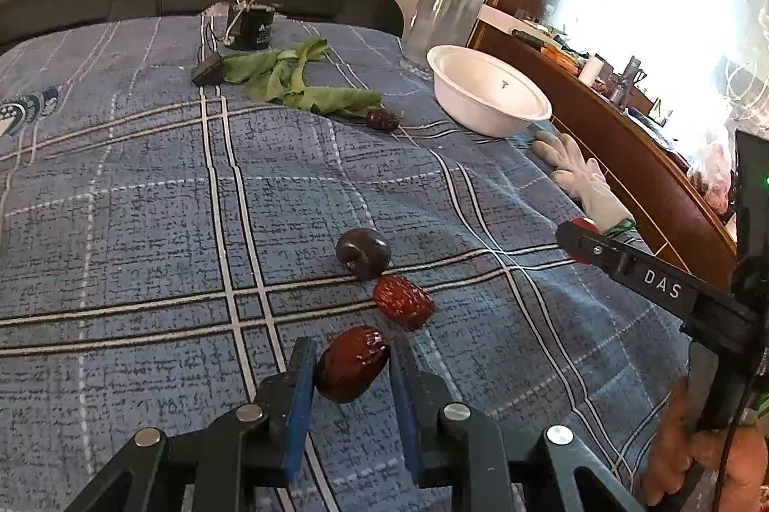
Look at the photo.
Question: Hey, can you tell me if the dark round fruit at pixel x=361, y=248 is narrower than 0.05 m? Reply YES or NO.
Answer: YES

Question: Considering only the image's vertical axis, to reach the dark round fruit at pixel x=361, y=248, which way does the white bowl at pixel x=464, y=73 need to move?
Answer: down

Question: To end up at the white bowl at pixel x=464, y=73, does the dark round fruit at pixel x=361, y=248 have to move farther from the camera or closer to it?
Answer: farther

